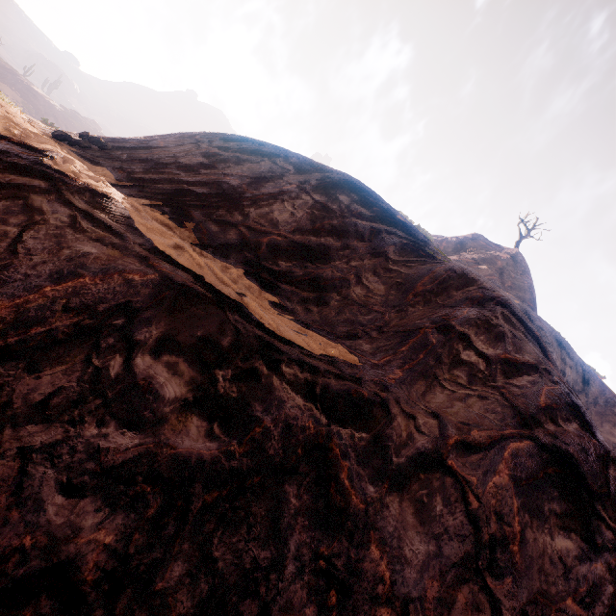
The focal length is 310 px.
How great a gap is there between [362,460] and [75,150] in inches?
204

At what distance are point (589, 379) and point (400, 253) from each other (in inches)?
742

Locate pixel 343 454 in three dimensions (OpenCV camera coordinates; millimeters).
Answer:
(172, 718, 1506)

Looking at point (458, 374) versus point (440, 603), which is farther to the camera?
point (458, 374)

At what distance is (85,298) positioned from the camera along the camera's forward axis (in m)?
1.38

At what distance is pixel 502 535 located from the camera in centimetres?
151

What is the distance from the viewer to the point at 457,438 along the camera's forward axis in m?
1.77

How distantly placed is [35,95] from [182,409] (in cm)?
8942

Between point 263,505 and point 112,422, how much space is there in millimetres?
708

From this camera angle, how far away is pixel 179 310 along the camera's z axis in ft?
5.11

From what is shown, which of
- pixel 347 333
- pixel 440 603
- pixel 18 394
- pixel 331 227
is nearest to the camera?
pixel 18 394

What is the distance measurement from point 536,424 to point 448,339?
0.88m

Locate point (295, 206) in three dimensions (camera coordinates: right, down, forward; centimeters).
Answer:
(-17, -142, 431)

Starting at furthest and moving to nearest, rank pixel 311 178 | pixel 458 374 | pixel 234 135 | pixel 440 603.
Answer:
pixel 234 135 > pixel 311 178 > pixel 458 374 > pixel 440 603

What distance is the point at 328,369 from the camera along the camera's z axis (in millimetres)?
1897

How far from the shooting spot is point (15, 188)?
1.54 meters

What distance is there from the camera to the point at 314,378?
1.73m

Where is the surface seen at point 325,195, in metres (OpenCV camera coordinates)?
(0.27, -1.72, 4.73)

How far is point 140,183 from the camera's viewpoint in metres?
4.12

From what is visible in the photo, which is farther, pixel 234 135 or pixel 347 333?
pixel 234 135

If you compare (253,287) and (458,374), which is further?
(253,287)

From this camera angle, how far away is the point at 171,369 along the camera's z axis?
1392mm

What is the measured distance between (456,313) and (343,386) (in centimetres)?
183
